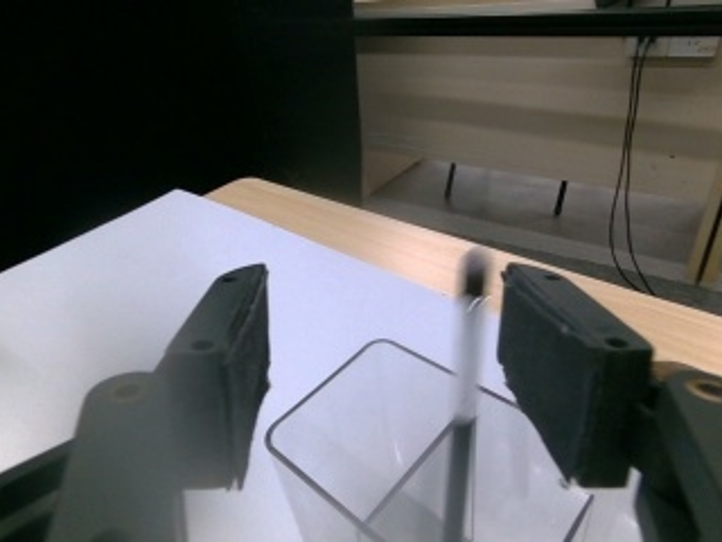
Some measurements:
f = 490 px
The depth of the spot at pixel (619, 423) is 0.07 m.
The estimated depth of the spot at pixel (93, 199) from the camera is 0.99 m.
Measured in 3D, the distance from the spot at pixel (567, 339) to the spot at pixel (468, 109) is 1.54 m.
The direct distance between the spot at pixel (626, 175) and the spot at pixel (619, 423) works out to 1.43 m.
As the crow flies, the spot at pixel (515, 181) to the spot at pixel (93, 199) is 1.57 m.
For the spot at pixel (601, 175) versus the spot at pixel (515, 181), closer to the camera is the spot at pixel (601, 175).
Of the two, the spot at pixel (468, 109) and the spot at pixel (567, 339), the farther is the spot at pixel (468, 109).
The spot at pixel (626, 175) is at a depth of 1.32 m.
